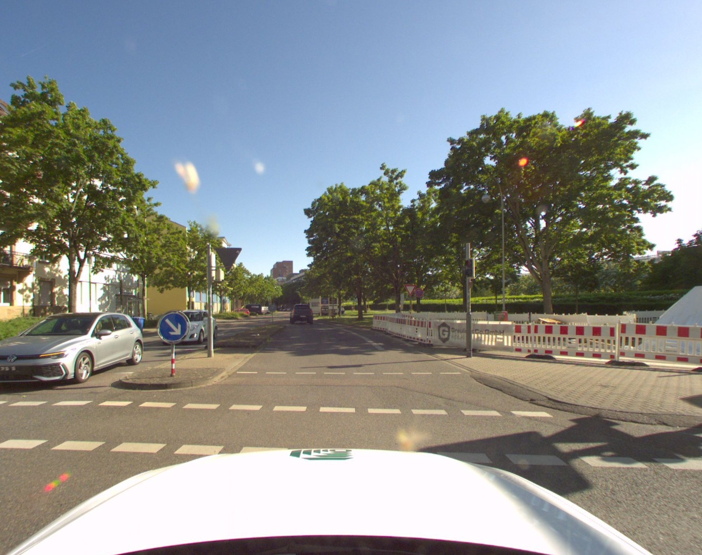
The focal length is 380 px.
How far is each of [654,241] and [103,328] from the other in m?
31.5

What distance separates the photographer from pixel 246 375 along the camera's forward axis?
800 cm

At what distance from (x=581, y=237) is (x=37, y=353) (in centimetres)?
2542

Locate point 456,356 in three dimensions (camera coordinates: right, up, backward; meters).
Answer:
(3.14, -2.39, -11.68)

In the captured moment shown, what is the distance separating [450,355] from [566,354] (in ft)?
11.7

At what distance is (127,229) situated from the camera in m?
21.1

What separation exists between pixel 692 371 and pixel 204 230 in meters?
42.8

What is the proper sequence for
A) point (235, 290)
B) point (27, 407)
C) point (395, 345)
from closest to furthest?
point (27, 407), point (395, 345), point (235, 290)

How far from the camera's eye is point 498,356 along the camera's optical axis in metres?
11.6

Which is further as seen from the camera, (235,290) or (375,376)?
(235,290)

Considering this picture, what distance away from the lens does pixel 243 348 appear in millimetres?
12929

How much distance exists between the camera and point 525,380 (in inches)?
294

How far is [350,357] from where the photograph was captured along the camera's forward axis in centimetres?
1139

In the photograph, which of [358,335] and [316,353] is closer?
[316,353]

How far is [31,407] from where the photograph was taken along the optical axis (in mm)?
5226

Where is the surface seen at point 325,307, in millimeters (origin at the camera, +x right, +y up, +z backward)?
(-4171, -4676, -57364)

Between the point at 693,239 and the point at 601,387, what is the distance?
89.4 feet

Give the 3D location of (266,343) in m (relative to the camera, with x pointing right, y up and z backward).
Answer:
(-3.48, -2.63, -14.80)

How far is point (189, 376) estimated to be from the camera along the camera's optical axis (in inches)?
279

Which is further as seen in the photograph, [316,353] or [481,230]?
[481,230]

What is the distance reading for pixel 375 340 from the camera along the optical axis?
17.0m

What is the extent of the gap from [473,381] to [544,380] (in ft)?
4.19

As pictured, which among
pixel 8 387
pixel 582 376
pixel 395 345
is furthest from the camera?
pixel 395 345
